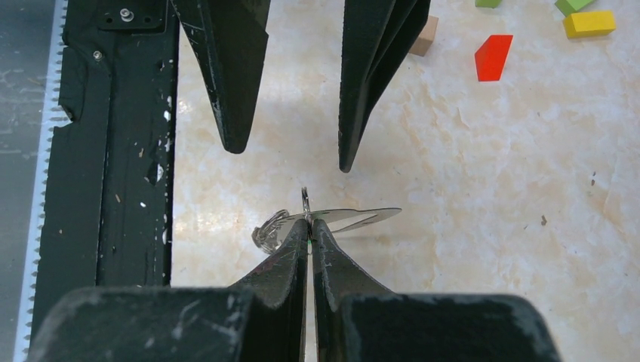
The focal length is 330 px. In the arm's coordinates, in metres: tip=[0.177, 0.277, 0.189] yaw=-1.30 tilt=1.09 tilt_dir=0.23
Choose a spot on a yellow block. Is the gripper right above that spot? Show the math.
Yellow block: pixel (594, 23)
Going straight down, the gripper lands at: (301, 244)
Offset right in the image ≈ 0.335 m
Offset up in the image ≈ 0.250 m
Image right, in the arm's axes = (cos(yaw), sin(yaw)) = (cos(-1.30), sin(-1.30)) = (0.267, -0.964)
Image up, in the arm's axes = (-sin(yaw), cos(yaw)) = (0.964, 0.267)
Move = offset right × image right + offset up × image up = 0.335 × (0.267, -0.964) + 0.250 × (0.964, 0.267) = (0.330, -0.256) m
Target = tip + move = (0.177, 0.277) + (0.330, -0.256) = (0.507, 0.021) m
Length of the move = √(0.330² + (-0.256)²) = 0.418 m
Lined up (within 0.02 m)? 0.418 ≥ 0.02, so no
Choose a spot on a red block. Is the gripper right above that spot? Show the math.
Red block: pixel (492, 53)
Going straight down, the gripper lands at: (301, 244)
Offset right in the image ≈ 0.202 m
Offset up in the image ≈ 0.201 m
Image right, in the arm's axes = (cos(yaw), sin(yaw)) = (cos(-1.30), sin(-1.30)) = (0.267, -0.964)
Image up, in the arm's axes = (-sin(yaw), cos(yaw)) = (0.964, 0.267)
Move = offset right × image right + offset up × image up = 0.202 × (0.267, -0.964) + 0.201 × (0.964, 0.267) = (0.248, -0.141) m
Target = tip + move = (0.177, 0.277) + (0.248, -0.141) = (0.425, 0.136) m
Length of the move = √(0.248² + (-0.141)²) = 0.285 m
Lined up (within 0.02 m)? 0.285 ≥ 0.02, so no
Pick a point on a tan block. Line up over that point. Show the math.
Tan block: pixel (425, 43)
Going straight down, the gripper lands at: (301, 244)
Offset right in the image ≈ 0.129 m
Offset up in the image ≈ 0.211 m
Image right, in the arm's axes = (cos(yaw), sin(yaw)) = (cos(-1.30), sin(-1.30)) = (0.267, -0.964)
Image up, in the arm's axes = (-sin(yaw), cos(yaw)) = (0.964, 0.267)
Move = offset right × image right + offset up × image up = 0.129 × (0.267, -0.964) + 0.211 × (0.964, 0.267) = (0.238, -0.068) m
Target = tip + move = (0.177, 0.277) + (0.238, -0.068) = (0.415, 0.209) m
Length of the move = √(0.238² + (-0.068)²) = 0.248 m
Lined up already (within 0.02 m)? 0.248 ≥ 0.02, so no
